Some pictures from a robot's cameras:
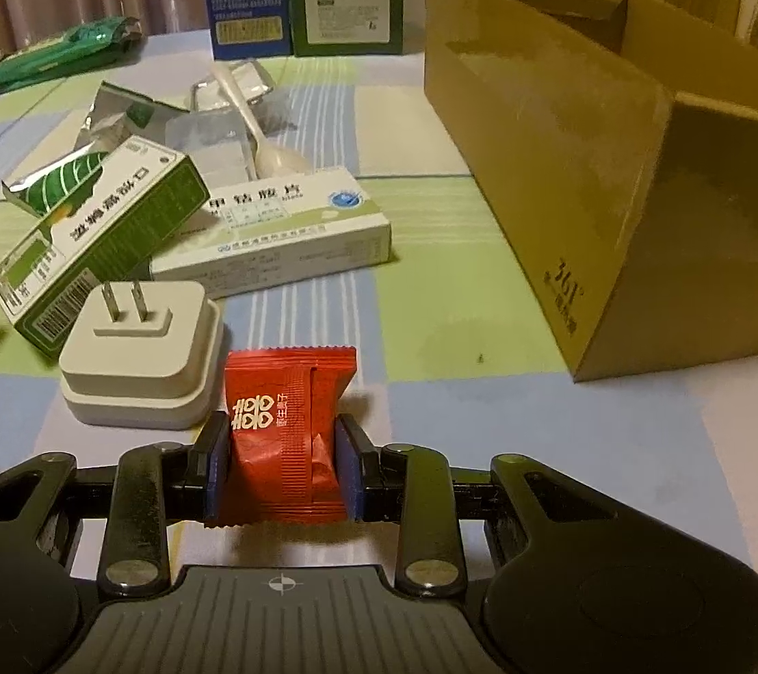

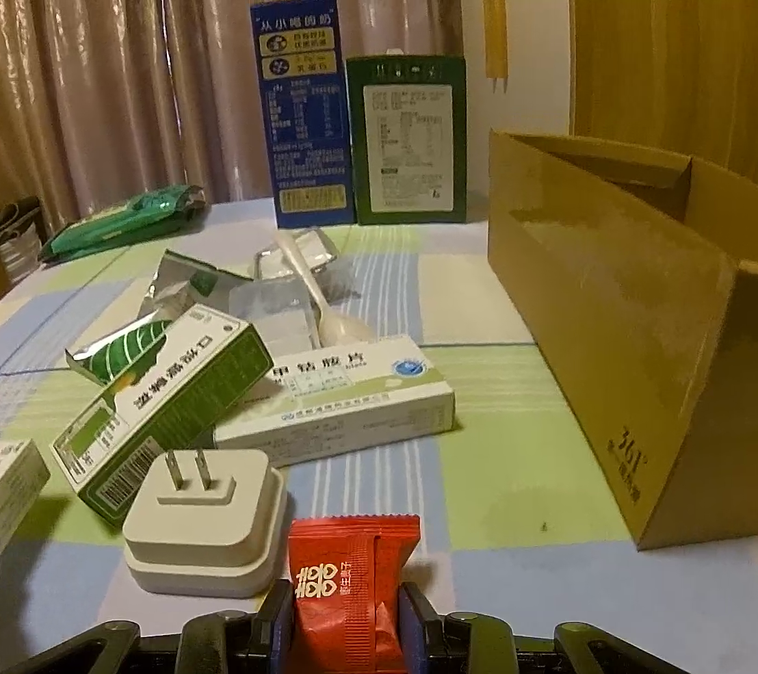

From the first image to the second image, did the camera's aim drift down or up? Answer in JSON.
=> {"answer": "up"}
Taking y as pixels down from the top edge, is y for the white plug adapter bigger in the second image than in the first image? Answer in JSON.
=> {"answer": "yes"}
